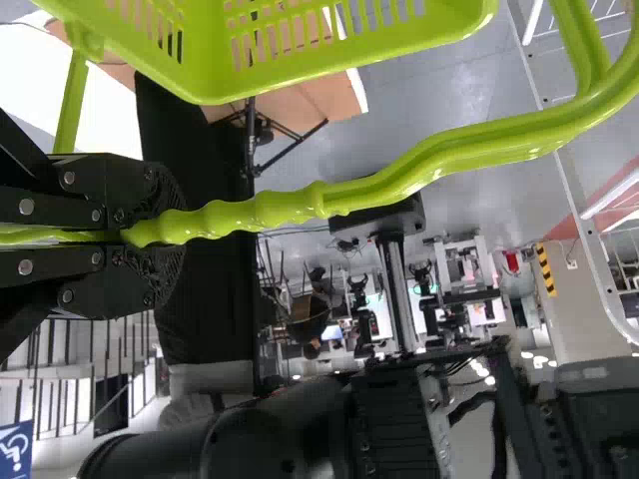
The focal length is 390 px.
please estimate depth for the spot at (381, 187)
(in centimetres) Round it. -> It's 14 cm away.
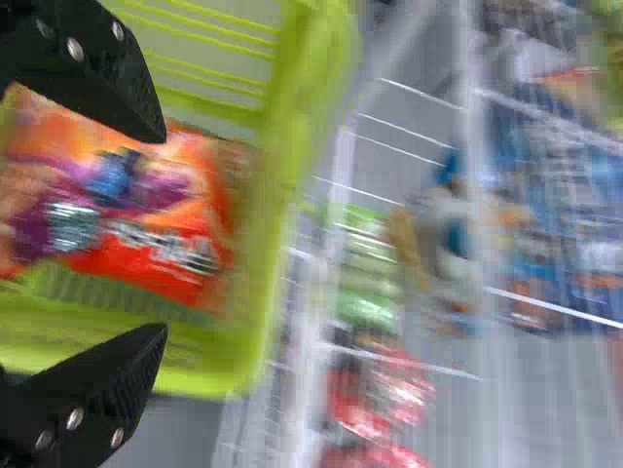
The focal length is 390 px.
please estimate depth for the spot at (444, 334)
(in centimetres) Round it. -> It's 48 cm away.
